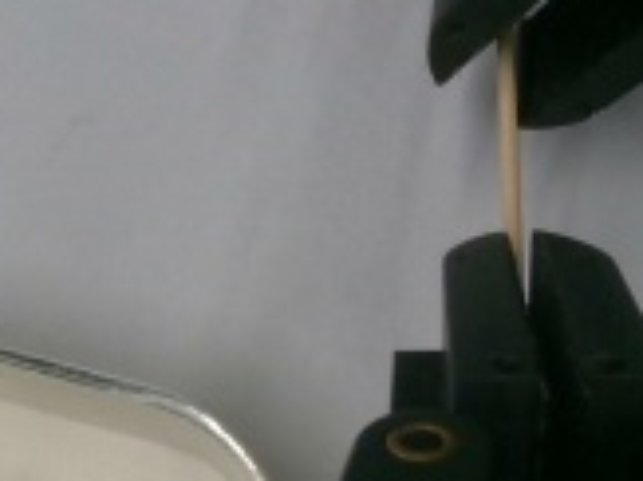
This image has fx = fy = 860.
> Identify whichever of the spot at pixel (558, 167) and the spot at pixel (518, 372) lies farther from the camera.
the spot at pixel (558, 167)
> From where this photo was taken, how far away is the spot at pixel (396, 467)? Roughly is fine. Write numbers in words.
sixty-six millimetres
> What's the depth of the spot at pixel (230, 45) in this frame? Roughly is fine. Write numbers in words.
one hundred sixty-two millimetres
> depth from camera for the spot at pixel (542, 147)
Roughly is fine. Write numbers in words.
one hundred forty-five millimetres
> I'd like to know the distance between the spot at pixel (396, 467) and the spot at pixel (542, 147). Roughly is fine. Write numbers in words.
ninety-two millimetres
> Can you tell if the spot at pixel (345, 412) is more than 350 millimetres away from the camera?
no
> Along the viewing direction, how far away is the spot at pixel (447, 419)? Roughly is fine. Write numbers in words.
seventy-one millimetres
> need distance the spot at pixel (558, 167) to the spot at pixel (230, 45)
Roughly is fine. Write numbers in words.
sixty-four millimetres
